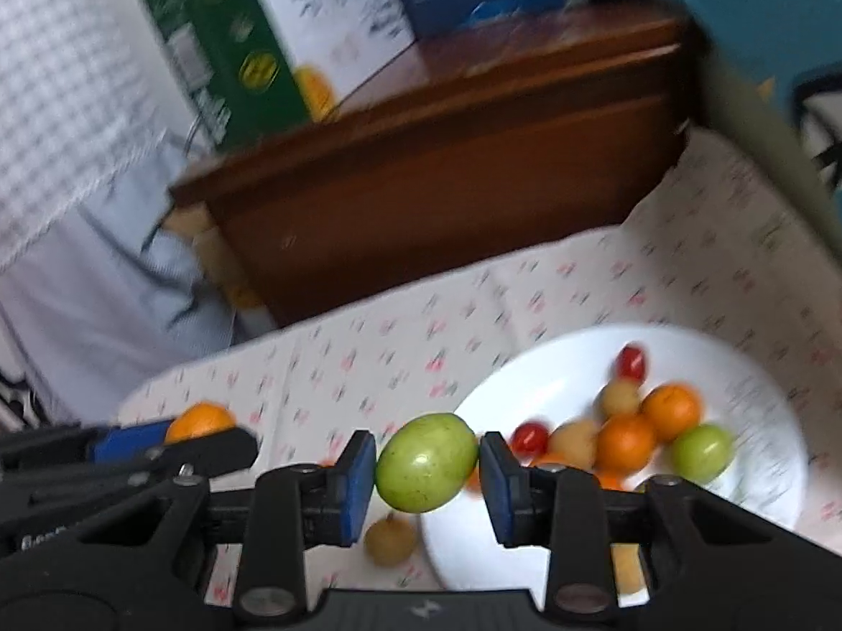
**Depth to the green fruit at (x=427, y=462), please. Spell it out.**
Fourteen centimetres.

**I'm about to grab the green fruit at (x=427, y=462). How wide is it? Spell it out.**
Three centimetres.

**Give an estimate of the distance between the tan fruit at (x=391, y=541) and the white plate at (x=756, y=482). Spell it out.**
Nineteen centimetres.

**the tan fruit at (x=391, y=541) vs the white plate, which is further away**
The tan fruit.

